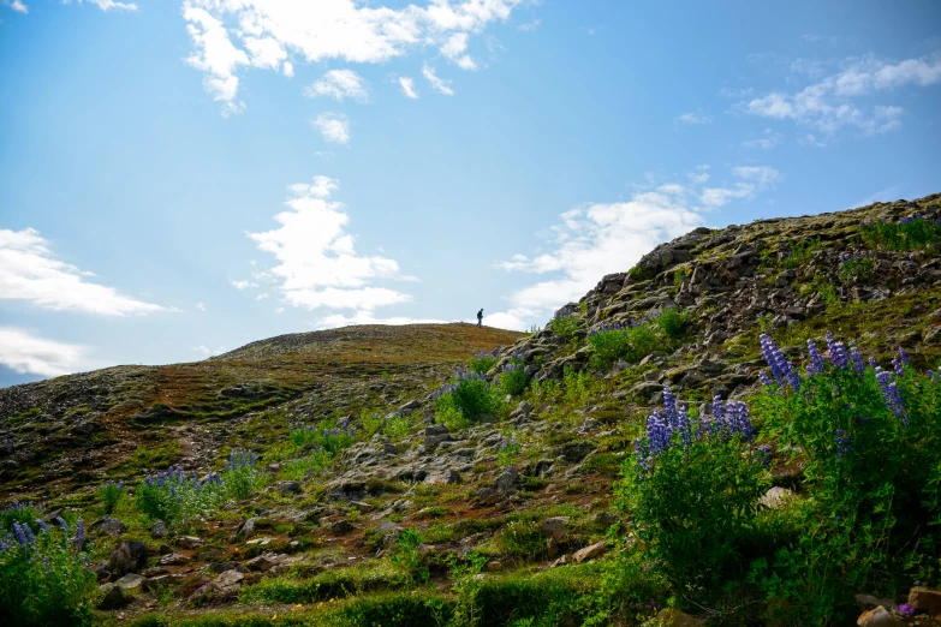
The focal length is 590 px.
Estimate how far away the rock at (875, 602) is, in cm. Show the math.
Edges: (855, 603), (893, 600)
Physical span ≈ 31.2 cm
Span in the image = √((893 - 855)² + (603 - 600)²) = 38 px
Distance = focal length × physical span / span in the image = 590 × 31.2 / 38 = 484.4 cm
